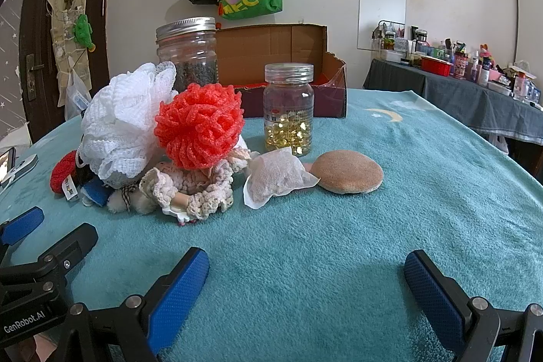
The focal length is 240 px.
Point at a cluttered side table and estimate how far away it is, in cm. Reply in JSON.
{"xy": [480, 92], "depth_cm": 70.4}
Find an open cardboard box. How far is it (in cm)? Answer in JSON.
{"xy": [276, 54], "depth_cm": 47.4}
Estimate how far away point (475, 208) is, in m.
0.14
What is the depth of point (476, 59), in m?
1.06
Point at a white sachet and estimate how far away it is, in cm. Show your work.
Location: (275, 177)
Opposite edges: (243, 188), (302, 164)
Size in the image = √((302 - 243)² + (188 - 164)²) = 64 px
Real size ≈ 4.4 cm
Distance = focal length · real size / size in the image = 240 · 4.4 / 64 = 16.5 cm
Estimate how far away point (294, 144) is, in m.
0.20
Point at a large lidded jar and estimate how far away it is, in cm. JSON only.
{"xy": [188, 50], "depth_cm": 15.8}
